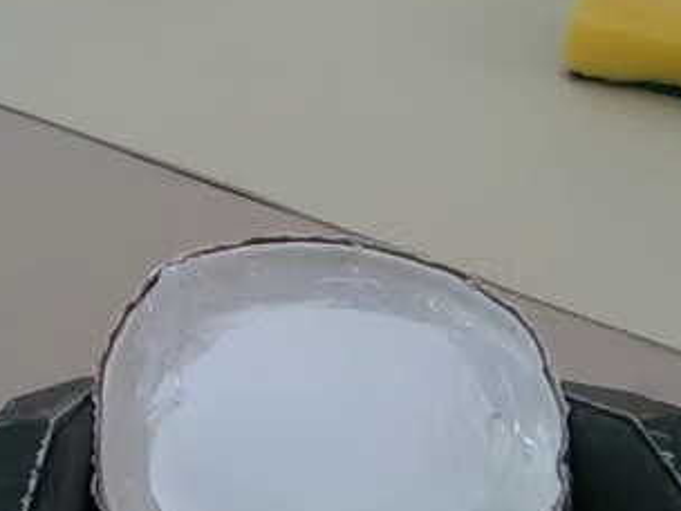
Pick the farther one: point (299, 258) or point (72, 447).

point (299, 258)

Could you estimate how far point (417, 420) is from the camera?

approx. 94 millimeters

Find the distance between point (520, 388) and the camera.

approx. 97 millimeters

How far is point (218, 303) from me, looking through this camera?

approx. 106 millimeters

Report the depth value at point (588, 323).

approx. 248 millimeters

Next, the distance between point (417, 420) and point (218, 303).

approx. 28 millimeters

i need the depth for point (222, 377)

approx. 97 millimeters

